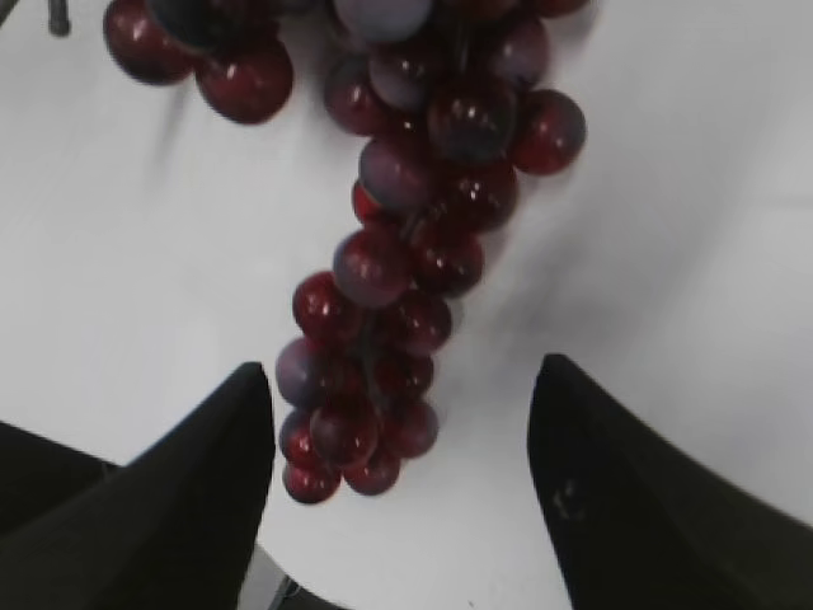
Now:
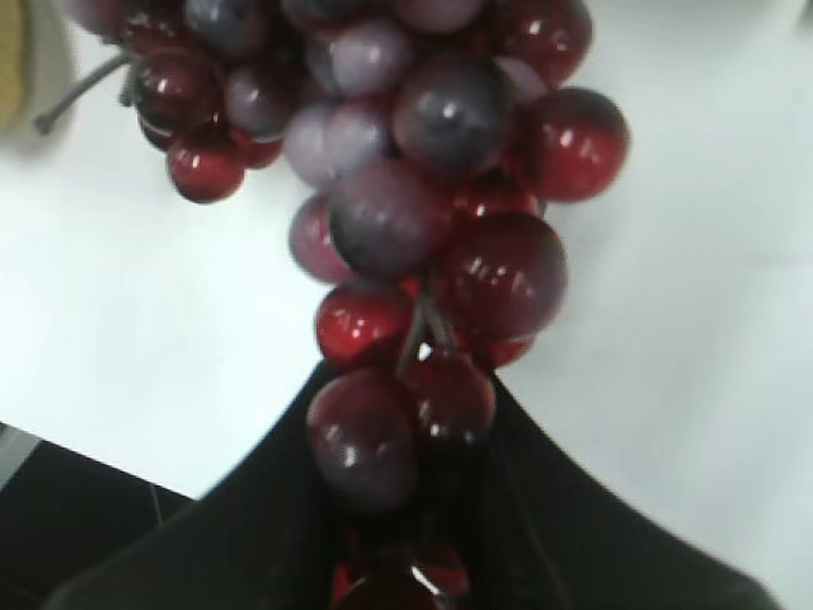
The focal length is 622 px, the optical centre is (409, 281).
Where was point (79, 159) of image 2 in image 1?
out of view
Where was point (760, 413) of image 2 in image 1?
[785, 386]
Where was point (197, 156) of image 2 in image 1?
moved
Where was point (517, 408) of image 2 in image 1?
on the gripper
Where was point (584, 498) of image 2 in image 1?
on the gripper
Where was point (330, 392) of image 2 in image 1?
on the gripper
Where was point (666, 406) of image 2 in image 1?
[673, 376]
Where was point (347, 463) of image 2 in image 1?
moved
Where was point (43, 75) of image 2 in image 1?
out of view
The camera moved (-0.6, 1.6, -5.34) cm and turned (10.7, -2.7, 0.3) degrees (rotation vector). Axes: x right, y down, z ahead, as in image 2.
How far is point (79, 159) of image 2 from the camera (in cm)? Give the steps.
Match in image 1: out of view, so can't triangulate
Depth ≈ 23.1 cm
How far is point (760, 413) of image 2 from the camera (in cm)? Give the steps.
Match in image 1: (785, 386)
Lens distortion: small
Without the rotation = (785, 386) rotated by (-10.7, 2.7, -0.3) degrees = (848, 514)
Parallax in y = 514 − 413 = 101 px
Pixels from centre = 514 − 281 = 233 px
Depth = (focal length × move down − pixels from centre × move ahead) ÷ parallax = (622 × 1.6 − 233 × (-5.34)) ÷ 101 = (995.2 − (-1244.22)) ÷ 101 = 2239.42 ÷ 101 = 22.2 cm
